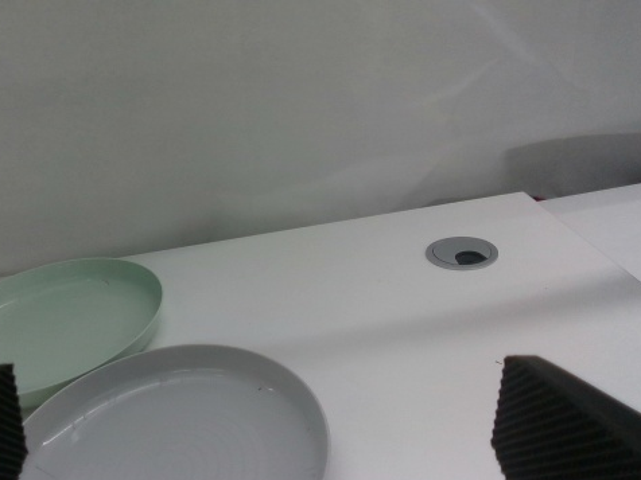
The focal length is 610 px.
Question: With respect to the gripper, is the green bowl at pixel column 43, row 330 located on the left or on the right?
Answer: left

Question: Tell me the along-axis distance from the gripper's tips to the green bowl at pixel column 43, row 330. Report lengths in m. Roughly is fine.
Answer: 0.35 m

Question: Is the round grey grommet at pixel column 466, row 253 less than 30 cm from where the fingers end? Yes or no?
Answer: no

